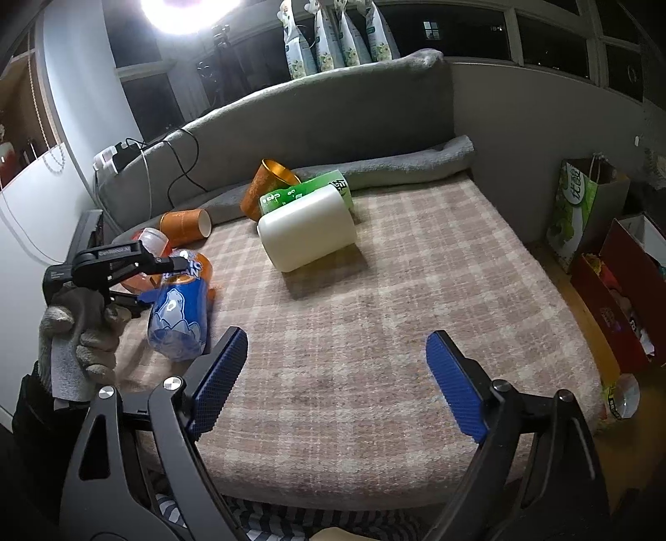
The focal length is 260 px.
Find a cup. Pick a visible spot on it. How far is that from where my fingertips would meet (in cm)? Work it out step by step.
Where the fingertips would meet: at (336, 334), depth ≈ 12.9 cm
Cup: at (271, 175), depth ≈ 33.6 cm
Forward = object depth - fingertip depth = 33.6 - 12.9 = 20.7 cm
Right of the fingertips ≈ -8.8 cm
Down from the fingertips ≈ -15.8 cm
Total distance = √(forward² + right² + down²) = √(20.7² + (-8.8)² + (-15.8)²) = 27.5 cm
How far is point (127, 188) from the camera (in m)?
0.44
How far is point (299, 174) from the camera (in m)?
0.39
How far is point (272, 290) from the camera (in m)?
0.28
